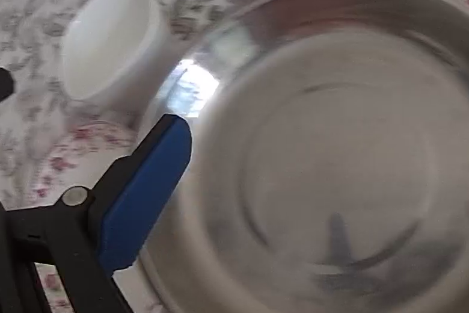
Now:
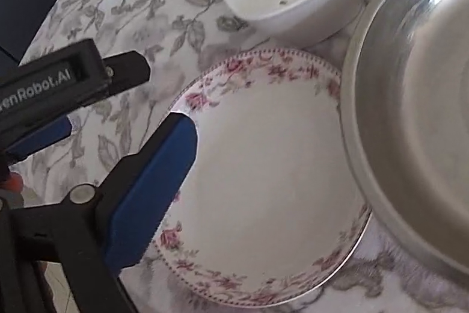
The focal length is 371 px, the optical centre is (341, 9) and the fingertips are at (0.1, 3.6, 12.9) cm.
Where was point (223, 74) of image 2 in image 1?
[74, 141]
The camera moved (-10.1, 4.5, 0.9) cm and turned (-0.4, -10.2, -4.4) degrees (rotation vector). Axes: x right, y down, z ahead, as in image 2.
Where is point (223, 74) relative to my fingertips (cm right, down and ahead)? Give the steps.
In image 1: (74, 141)
Lens distortion: too large to triangulate
Estimated depth ≈ 27.3 cm
Right of the camera ≈ -9.1 cm
Down from the camera ≈ 5.0 cm
Offset = (right, down, depth) - fingertips = (-9.1, 5.0, 27.3) - (0.1, 3.6, 12.9) = (-9.2, 1.4, 14.4) cm
Is that point where the fingertips would close? no
